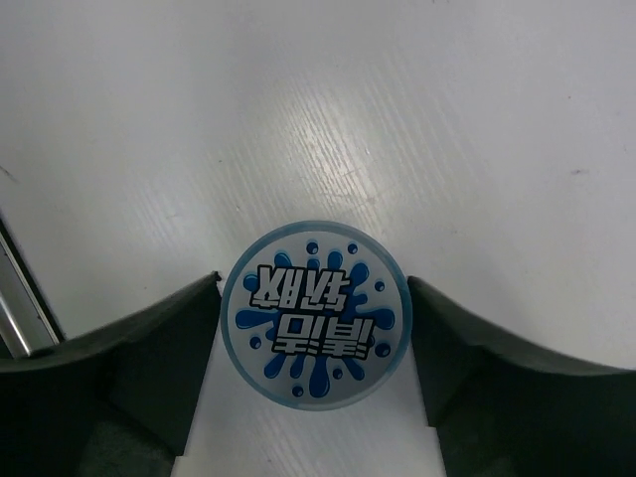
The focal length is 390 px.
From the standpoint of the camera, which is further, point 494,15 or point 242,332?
point 494,15

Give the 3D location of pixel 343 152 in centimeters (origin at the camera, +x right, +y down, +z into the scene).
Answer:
(0.8, -4.2, 19.5)

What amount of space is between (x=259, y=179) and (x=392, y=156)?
6.7 centimetres

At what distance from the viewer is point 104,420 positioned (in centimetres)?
7.4

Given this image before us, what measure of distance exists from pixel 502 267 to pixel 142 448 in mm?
173

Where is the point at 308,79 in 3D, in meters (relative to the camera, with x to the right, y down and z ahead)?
(-0.009, -0.078, 0.194)

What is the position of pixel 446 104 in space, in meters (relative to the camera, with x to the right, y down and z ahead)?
(0.060, -0.066, 0.195)

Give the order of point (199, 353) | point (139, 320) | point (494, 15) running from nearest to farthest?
1. point (139, 320)
2. point (199, 353)
3. point (494, 15)

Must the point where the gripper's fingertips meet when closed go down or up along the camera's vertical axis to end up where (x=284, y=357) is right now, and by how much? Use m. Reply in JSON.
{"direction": "down", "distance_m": 0.021}

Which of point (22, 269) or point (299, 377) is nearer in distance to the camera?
point (299, 377)

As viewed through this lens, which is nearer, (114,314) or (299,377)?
(299,377)

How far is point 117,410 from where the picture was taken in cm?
7.8

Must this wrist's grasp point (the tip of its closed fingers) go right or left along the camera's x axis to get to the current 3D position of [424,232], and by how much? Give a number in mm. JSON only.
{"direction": "right", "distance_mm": 55}

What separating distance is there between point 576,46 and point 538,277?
0.118m

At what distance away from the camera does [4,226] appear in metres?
0.196

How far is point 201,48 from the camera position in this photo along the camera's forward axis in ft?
0.637

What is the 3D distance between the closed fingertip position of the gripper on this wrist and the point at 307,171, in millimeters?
69

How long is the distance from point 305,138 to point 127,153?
3.55 inches

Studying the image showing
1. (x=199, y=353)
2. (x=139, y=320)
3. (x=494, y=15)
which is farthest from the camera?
(x=494, y=15)

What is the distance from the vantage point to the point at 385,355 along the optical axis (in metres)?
0.128

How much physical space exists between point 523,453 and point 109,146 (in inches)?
8.26

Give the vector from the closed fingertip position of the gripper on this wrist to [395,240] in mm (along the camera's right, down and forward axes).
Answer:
(40, -16, 47)

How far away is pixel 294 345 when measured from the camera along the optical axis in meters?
0.128

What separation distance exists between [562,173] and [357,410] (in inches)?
6.29

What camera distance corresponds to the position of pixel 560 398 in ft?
0.164

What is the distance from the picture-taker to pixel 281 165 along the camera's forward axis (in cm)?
19.5

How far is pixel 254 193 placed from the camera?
0.196 metres
